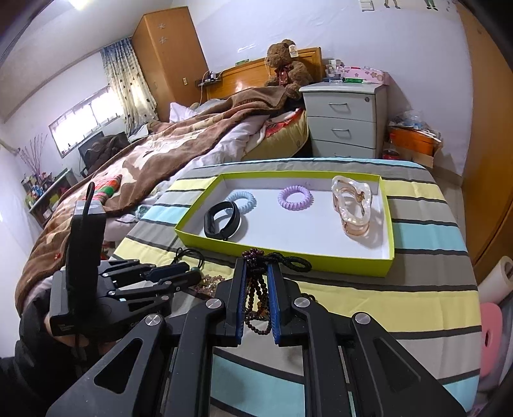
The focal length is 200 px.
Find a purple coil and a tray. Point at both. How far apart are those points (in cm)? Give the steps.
Purple coil: pixel (284, 194), depth ≈ 30.6 cm
Tray: pixel (310, 233), depth ≈ 24.2 cm
Offset in the image plane ≈ 6.1 cm
Depth offset = 30.6 - 24.2 = 6.4 cm
Total distance = √(offset in the image plane² + depth offset²) = √(6.1² + 6.4²) = 8.8 cm
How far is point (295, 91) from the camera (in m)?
0.925
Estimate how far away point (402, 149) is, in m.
0.832
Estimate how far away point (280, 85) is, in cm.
106.3
